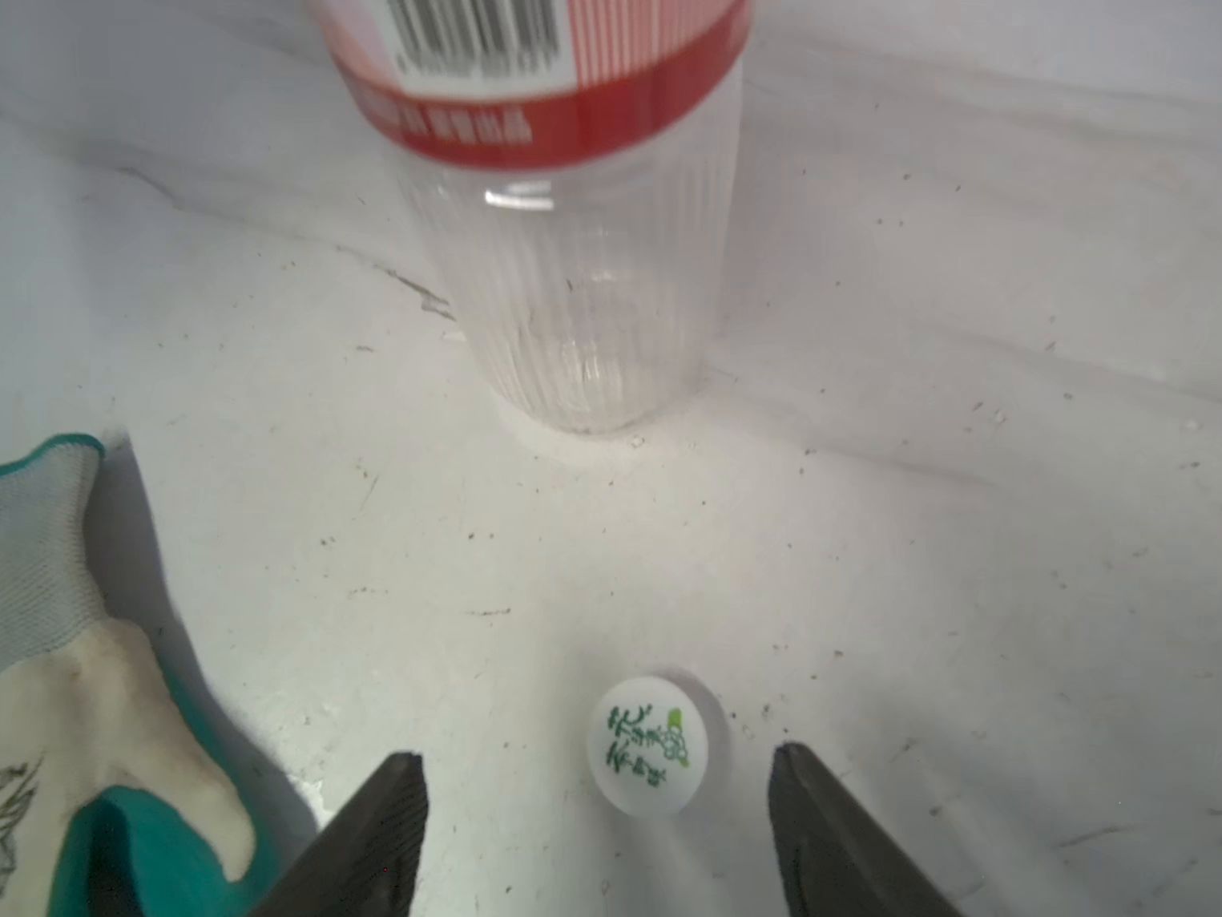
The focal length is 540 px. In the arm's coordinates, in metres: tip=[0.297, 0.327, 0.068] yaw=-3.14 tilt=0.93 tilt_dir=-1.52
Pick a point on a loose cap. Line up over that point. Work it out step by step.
Loose cap: pixel (647, 746)
Where the gripper would land: (607, 772)
Offset right in the image ~ 0.010 m
Offset up in the image ~ 0.006 m
Image right, in the arm's axes = (cos(yaw), sin(yaw)) = (cos(-3.14), sin(-3.14)) = (-1.000, -0.002)
Image up, in the arm's axes = (-sin(yaw), cos(yaw)) = (0.002, -1.000)
Move = offset right * image right + offset up * image up = 0.010 * (-1.000, -0.002) + 0.006 * (0.002, -1.000) = (-0.010, -0.006) m
Goal = tip + move = (0.297, 0.327) + (-0.010, -0.006) = (0.287, 0.321) m
Length of the move = sqrt((-0.010)**2 + (-0.006)**2) = 0.012 m
Already lined up (within 0.02 m)? 0.012 < 0.02, so yes
